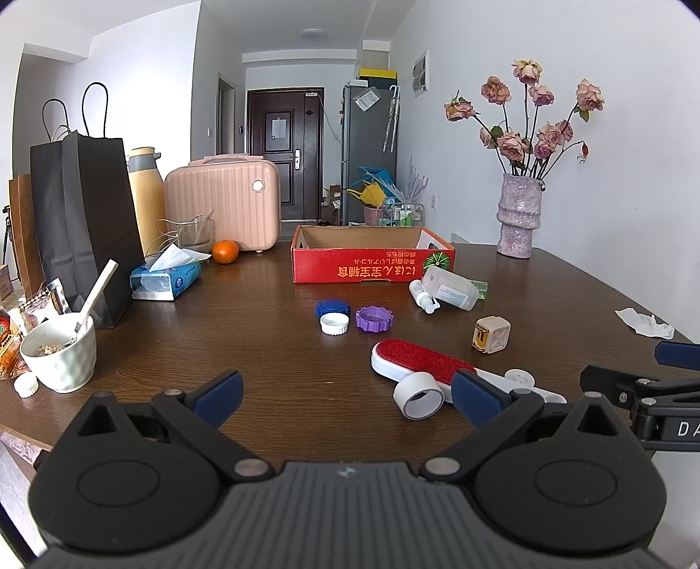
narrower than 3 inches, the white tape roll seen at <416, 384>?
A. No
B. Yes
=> B.
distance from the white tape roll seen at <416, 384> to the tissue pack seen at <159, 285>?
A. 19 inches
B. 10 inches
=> A.
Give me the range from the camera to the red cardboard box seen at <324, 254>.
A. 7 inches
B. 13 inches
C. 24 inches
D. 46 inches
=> C.
